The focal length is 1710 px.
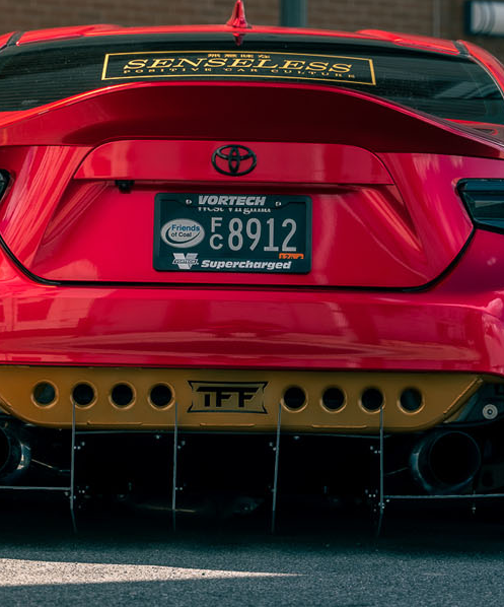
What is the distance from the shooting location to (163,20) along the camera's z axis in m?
13.7

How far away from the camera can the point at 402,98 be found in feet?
15.6

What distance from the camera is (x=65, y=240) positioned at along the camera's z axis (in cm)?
429

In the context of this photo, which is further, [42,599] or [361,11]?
[361,11]

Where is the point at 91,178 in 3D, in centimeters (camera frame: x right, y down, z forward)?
(-40, -32, 432)

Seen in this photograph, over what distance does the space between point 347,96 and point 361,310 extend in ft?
1.79

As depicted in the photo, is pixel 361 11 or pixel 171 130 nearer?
pixel 171 130

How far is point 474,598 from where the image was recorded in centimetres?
396

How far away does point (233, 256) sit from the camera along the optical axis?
14.1 feet

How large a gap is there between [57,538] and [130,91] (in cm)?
130

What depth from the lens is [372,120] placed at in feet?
14.2

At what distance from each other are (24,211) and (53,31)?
1.19 m

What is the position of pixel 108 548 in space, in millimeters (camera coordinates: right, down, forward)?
(-388, 660, 4590)

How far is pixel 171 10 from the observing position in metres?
13.6

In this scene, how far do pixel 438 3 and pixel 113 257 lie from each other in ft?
34.7

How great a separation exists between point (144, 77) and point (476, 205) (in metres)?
0.95

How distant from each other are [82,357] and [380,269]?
78cm

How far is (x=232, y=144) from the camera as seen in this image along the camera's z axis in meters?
4.36

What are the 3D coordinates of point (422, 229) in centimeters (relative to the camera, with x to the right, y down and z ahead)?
(43, -18, 432)

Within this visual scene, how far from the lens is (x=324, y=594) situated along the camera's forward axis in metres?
3.95

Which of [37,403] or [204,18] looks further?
[204,18]
